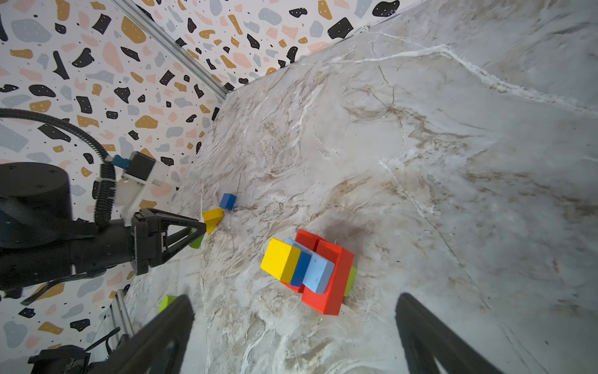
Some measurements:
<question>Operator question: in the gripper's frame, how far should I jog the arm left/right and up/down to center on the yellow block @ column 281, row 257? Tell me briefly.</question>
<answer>Shift 0.010 metres to the left and 0.053 metres down.</answer>
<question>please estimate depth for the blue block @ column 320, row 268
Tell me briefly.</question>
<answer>About 0.195 metres.</answer>
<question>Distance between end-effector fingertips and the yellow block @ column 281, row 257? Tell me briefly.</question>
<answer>It measures 0.098 metres.</answer>
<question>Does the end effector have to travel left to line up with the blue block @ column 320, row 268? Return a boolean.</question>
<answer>false</answer>
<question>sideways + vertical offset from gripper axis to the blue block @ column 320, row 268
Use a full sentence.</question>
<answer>The gripper should go 0.026 metres to the right and 0.065 metres down.</answer>
